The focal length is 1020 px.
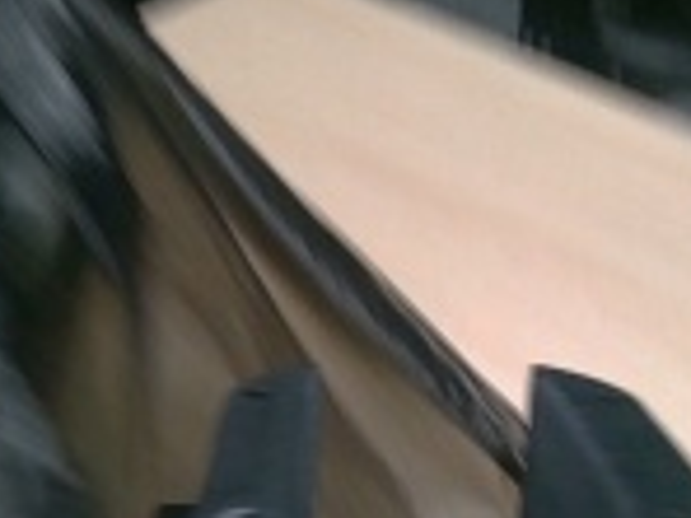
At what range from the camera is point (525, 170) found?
1.479 feet

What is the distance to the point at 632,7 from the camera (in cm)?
171.5

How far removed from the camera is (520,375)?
0.359 m

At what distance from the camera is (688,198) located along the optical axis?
1.387 feet

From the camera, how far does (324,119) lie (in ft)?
1.660

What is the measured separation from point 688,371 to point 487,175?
13.8 cm

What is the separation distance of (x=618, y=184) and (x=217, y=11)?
0.931 ft

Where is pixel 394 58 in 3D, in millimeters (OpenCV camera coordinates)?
(25, -103, 542)

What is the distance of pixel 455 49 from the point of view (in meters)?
0.542

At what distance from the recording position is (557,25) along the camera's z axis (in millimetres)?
1652

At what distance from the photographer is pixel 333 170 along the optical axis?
47.0 cm

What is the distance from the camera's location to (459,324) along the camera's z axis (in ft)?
1.254

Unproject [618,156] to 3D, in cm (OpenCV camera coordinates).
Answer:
(11.8, -4.3, 45.2)

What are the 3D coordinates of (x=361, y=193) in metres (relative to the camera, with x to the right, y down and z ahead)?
(0.007, -0.028, 0.455)
